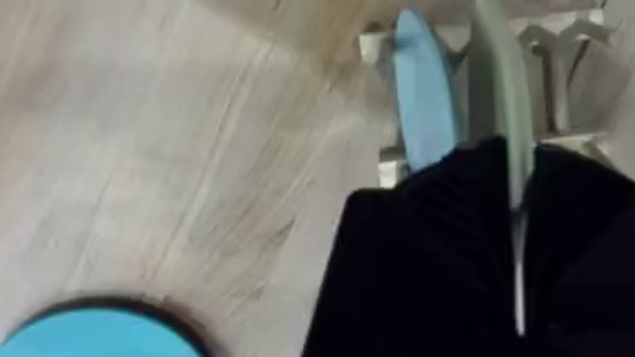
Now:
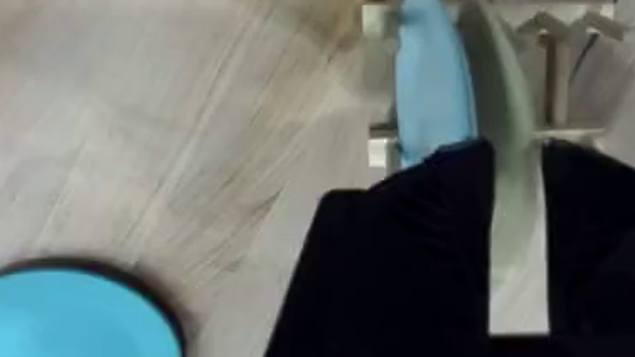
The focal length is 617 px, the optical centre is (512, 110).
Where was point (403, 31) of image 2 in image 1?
[397, 57]
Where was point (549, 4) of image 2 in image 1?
[538, 16]
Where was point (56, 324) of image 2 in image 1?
out of view
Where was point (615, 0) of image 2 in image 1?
[603, 6]
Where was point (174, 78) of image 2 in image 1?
[186, 118]
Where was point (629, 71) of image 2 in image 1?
[625, 73]
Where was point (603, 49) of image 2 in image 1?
[597, 53]
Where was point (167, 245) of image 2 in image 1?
[192, 278]
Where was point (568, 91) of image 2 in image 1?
[567, 98]
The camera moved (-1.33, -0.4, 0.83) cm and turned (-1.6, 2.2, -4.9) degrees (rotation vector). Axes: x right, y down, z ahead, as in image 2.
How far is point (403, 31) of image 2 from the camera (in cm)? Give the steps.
In image 1: (397, 57)
Lens distortion: small
With the camera's turn undone = (397, 57) rotated by (1.6, -2.2, 4.9) degrees = (378, 28)
Disparity in x = 378 - 403 = -25 px
Pixels from centre = 378 - 512 = -134 px
Depth = (focal length * move right - pixels from centre * move ahead) / disparity = (617 * (-1.33) - (-134) * 0.83) / (-25) = (-820.61 - (-111.22)) / (-25) = -709.39 / (-25) = 28.4 cm
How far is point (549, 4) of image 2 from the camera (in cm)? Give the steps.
In image 1: (538, 16)
Lens distortion: small
With the camera's turn undone = (538, 16) rotated by (1.6, -2.2, 4.9) degrees = (523, 0)
Disparity in x = 523 - 549 = -26 px
Pixels from centre = 523 - 512 = 11 px
Depth = (focal length * move right - pixels from centre * move ahead) / disparity = (617 * (-1.33) - 11 * 0.83) / (-26) = (-820.61 - 9.13) / (-26) = -829.74 / (-26) = 31.9 cm
